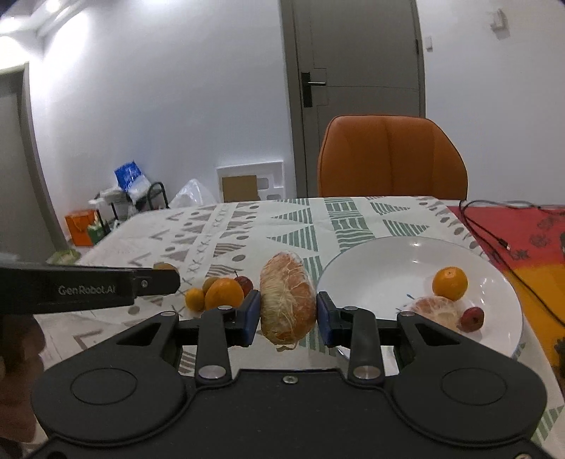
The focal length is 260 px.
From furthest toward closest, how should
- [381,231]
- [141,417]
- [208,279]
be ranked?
[381,231] → [208,279] → [141,417]

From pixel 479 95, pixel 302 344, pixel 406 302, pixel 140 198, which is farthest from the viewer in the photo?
pixel 140 198

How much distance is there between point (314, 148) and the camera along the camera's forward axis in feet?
5.390

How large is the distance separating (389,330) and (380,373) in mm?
31

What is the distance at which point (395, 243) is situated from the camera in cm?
29.9

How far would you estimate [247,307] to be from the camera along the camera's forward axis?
107mm

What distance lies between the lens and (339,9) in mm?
1186

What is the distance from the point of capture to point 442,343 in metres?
0.069

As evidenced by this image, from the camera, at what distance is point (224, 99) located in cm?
152.8

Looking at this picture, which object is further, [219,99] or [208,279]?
[219,99]

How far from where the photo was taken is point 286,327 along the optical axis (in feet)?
0.400

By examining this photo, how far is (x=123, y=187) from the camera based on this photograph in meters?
1.628

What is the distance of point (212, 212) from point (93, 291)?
1.442ft

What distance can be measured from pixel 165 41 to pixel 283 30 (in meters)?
0.827

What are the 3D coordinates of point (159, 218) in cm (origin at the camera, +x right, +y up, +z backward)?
(-29.1, 3.2, -53.2)

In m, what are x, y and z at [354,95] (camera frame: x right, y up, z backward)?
(0.402, 0.865, -1.459)

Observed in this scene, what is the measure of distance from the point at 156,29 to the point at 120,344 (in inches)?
83.21

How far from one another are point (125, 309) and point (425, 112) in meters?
1.841

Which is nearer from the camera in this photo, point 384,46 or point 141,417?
point 141,417

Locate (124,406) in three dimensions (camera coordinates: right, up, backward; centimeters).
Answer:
(-3.5, -3.6, -3.8)

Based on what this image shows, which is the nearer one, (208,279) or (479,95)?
(208,279)

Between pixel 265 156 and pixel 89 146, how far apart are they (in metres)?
1.576

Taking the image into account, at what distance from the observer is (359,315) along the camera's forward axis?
0.092 metres
